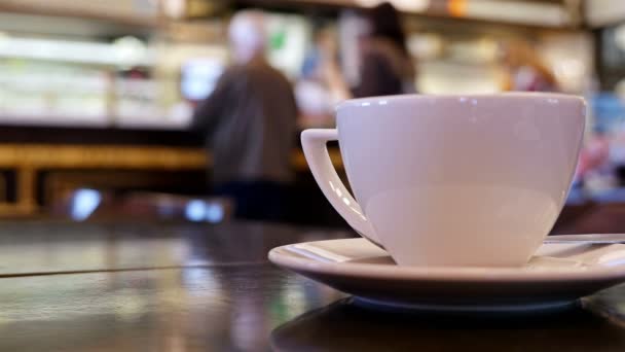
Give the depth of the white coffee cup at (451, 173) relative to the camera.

approx. 0.466 m

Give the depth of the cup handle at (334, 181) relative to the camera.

approx. 0.497 m

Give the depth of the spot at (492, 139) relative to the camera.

approx. 0.464 m

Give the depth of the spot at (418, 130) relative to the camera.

approx. 0.465 m

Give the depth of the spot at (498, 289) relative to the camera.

approx. 0.441 m

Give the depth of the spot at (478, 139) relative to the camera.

approx. 0.464 m

